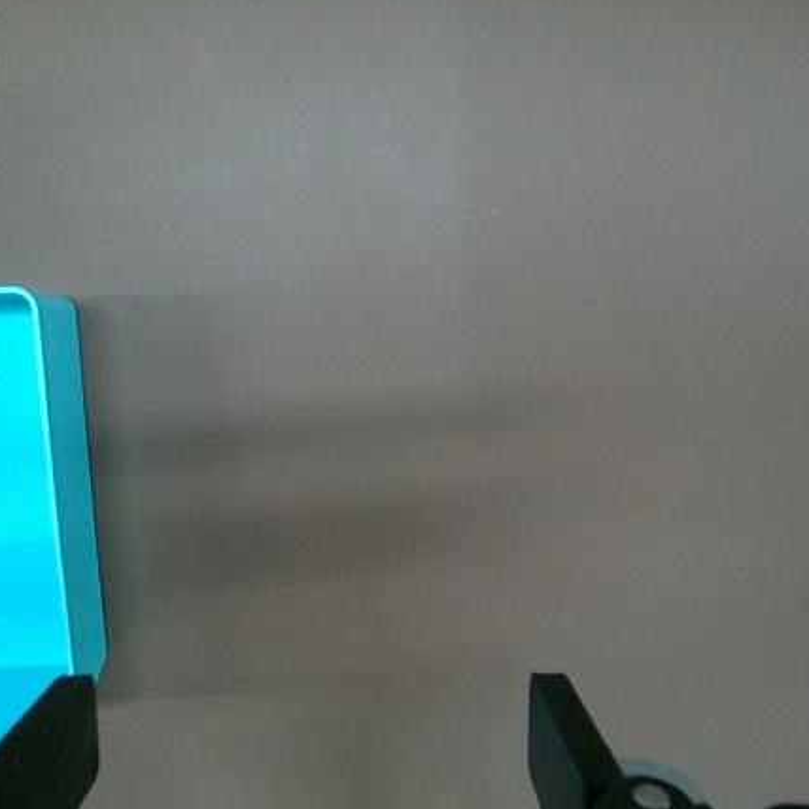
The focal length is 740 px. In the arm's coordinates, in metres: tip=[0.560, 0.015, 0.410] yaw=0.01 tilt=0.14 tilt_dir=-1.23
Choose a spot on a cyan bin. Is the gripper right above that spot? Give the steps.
Cyan bin: pixel (68, 498)
Going straight down, the gripper lands at: (323, 376)
Offset right in the picture ≈ -0.177 m
Offset up in the picture ≈ -0.067 m
Picture right, in the arm's axes = (cos(yaw), sin(yaw)) = (cos(0.01), sin(0.01)) = (1.000, 0.010)
Picture up, in the arm's axes = (-sin(yaw), cos(yaw)) = (-0.010, 1.000)
Move = offset right × picture right + offset up × picture up = -0.177 × (1.000, 0.010) + (-0.067) × (-0.010, 1.000) = (-0.176, -0.069) m
New position = tip + move = (0.560, 0.015) + (-0.176, -0.069) = (0.384, -0.054) m
Distance to move = √((-0.176)² + (-0.069)²) = 0.189 m
Lined up (within 0.02 m)? 0.189 ≥ 0.02, so no
